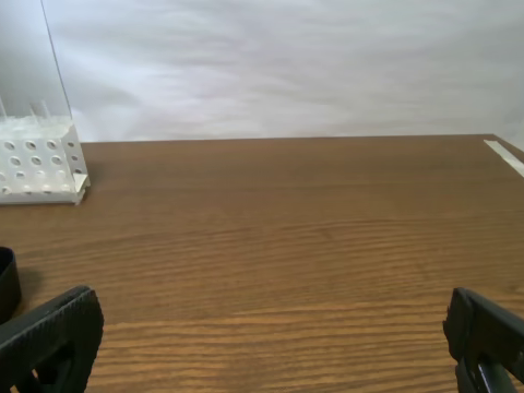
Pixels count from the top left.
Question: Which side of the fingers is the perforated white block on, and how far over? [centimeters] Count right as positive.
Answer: -32.7

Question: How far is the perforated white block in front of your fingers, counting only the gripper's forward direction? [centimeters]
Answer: 27.0

